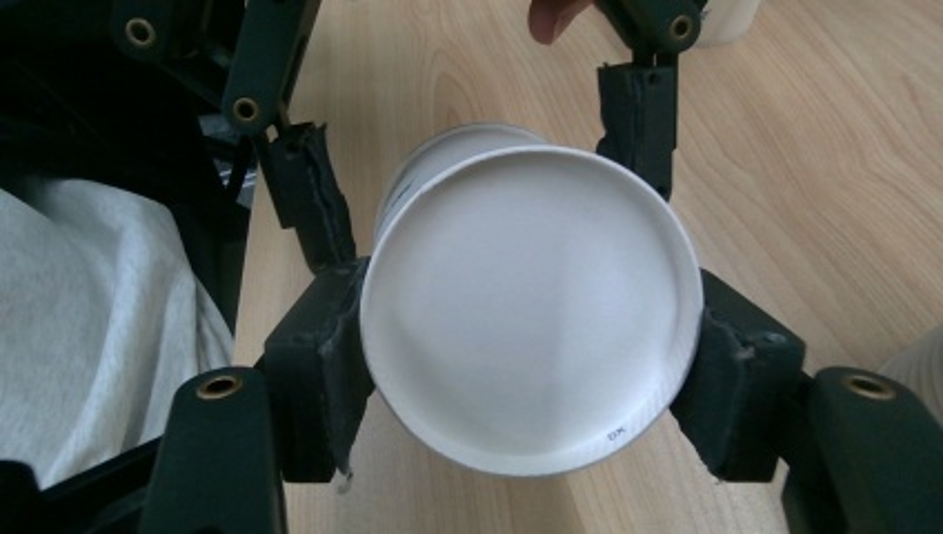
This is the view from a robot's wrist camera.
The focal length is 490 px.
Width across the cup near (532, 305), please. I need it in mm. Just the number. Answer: 54
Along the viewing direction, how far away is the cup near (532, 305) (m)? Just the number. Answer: 0.079
